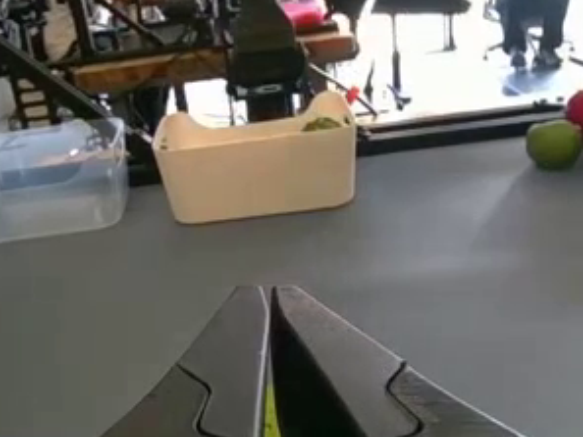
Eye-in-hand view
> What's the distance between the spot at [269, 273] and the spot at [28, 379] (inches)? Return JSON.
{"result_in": 7.9}
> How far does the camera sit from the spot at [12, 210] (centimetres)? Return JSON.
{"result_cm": 63.1}
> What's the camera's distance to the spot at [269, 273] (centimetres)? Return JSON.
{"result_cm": 51.8}
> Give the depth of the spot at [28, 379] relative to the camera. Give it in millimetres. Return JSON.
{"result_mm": 416}
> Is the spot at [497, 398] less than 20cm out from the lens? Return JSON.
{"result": false}
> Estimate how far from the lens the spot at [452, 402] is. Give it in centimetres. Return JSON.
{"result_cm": 6.9}
